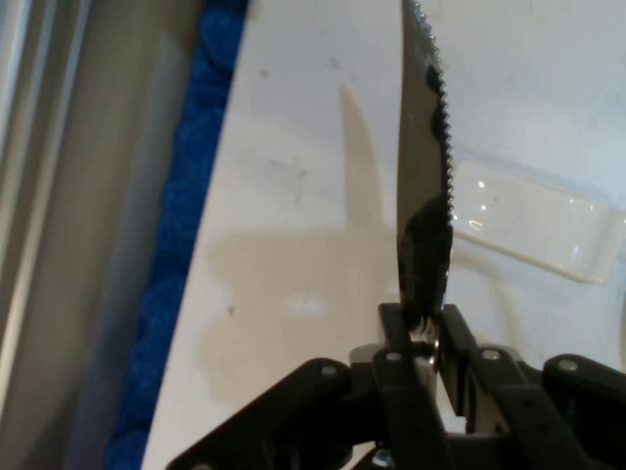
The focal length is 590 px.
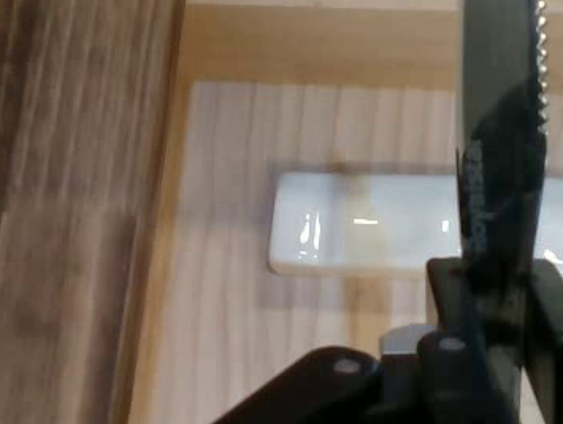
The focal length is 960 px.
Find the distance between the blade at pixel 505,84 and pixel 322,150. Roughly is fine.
Around 11 inches.
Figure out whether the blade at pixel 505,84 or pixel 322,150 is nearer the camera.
The blade at pixel 505,84.
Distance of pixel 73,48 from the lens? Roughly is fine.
Around 14 inches.
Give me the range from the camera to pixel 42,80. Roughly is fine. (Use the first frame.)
Around 13 inches.
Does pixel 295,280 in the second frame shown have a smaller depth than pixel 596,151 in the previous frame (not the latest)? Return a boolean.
False
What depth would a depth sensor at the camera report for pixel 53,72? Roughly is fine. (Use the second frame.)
Around 14 inches.
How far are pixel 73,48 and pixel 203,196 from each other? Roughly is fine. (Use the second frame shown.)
Around 5 inches.
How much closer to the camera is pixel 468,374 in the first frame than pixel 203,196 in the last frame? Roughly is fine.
12 inches.
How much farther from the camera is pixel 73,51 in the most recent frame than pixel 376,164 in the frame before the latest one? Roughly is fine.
3 inches.
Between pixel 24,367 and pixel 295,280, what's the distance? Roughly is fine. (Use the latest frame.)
Around 5 inches.
